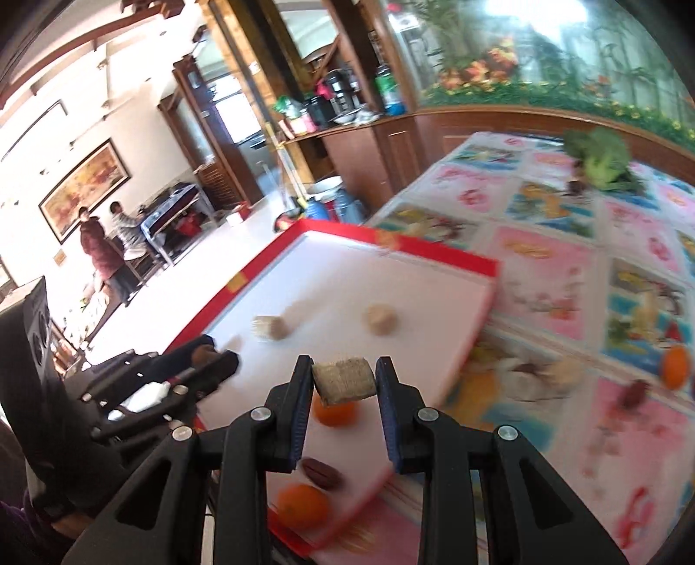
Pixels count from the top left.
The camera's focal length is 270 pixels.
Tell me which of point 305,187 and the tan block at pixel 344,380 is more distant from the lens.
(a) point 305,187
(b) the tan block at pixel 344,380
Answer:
a
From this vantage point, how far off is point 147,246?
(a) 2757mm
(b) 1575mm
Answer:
a
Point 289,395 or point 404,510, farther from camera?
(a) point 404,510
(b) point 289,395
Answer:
a
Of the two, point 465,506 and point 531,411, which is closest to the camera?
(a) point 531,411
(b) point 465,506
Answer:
b
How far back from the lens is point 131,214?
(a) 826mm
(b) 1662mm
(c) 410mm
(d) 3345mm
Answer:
d
